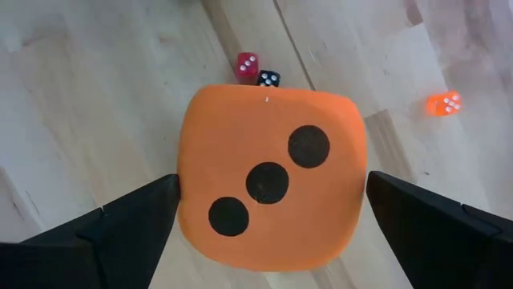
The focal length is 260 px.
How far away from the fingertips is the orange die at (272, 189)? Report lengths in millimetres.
5
